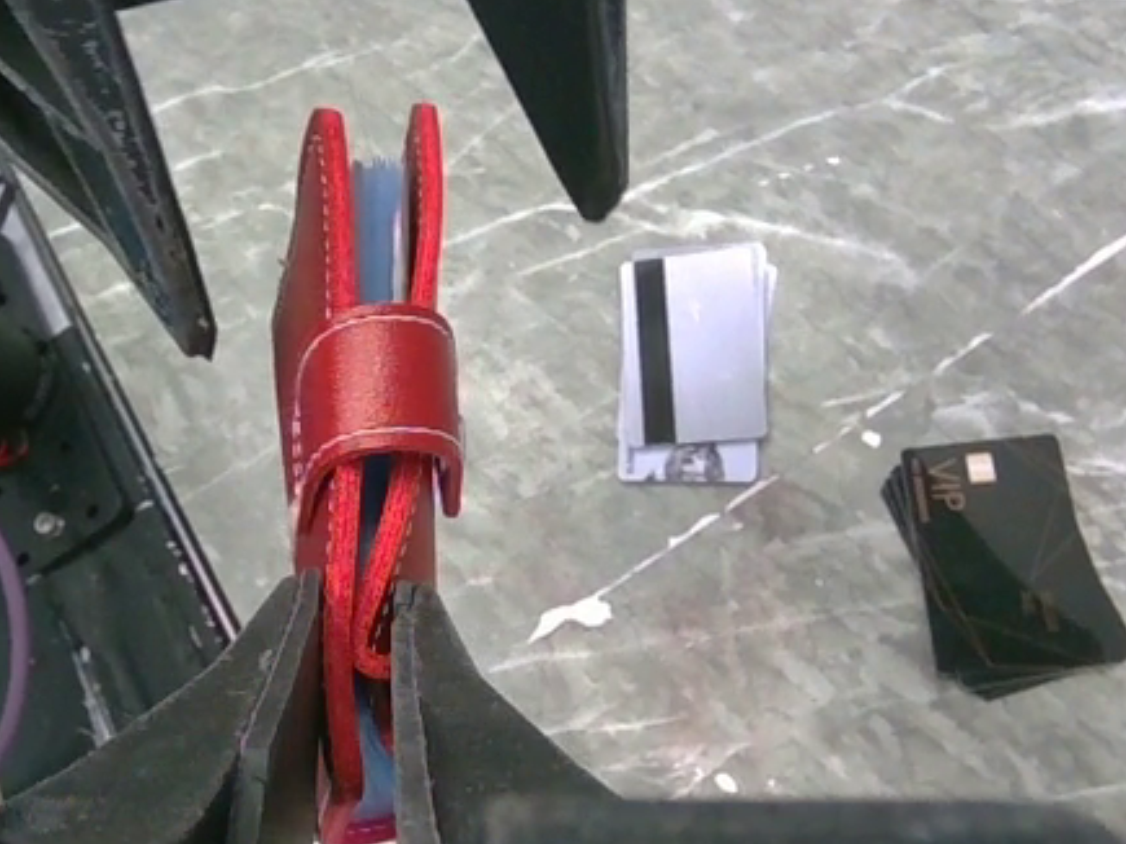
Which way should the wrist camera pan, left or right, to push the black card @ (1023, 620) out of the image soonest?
Left
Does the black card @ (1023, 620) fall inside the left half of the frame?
No
